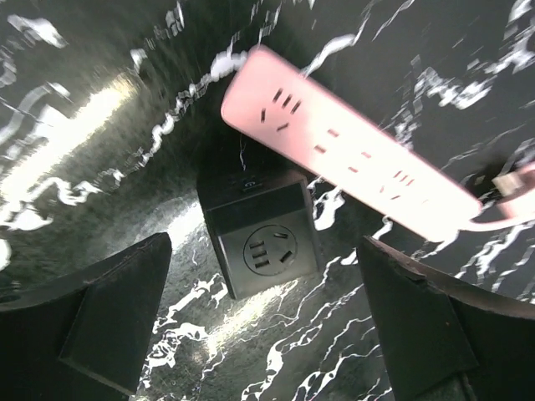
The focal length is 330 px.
Is this statement true or false: the pink power strip is not to the left of the black socket cube @ column 263, row 247?
[A] false
[B] true
B

If the gripper ignored the item closer to the image's top edge, which of the black socket cube @ column 263, row 247 or the pink power strip would it pick?
[A] the black socket cube
[B] the pink power strip
A

If a person looks straight into the lens, is the pink power strip on their left side relative to the black socket cube @ column 263, row 247?
[A] yes
[B] no
A

If the items were listed from top to bottom as they appear in the image, would the pink power strip come after the black socket cube @ column 263, row 247?
[A] no
[B] yes
A

